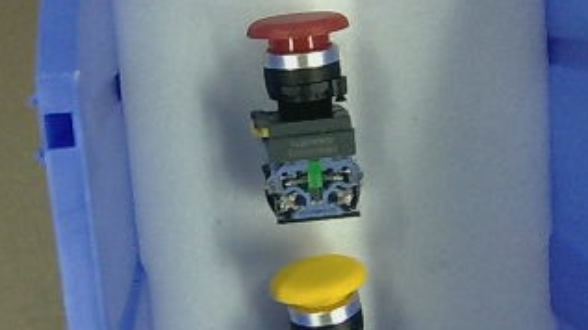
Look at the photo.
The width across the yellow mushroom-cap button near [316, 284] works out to 1.4in.
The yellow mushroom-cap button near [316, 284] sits 13.4in from the camera.
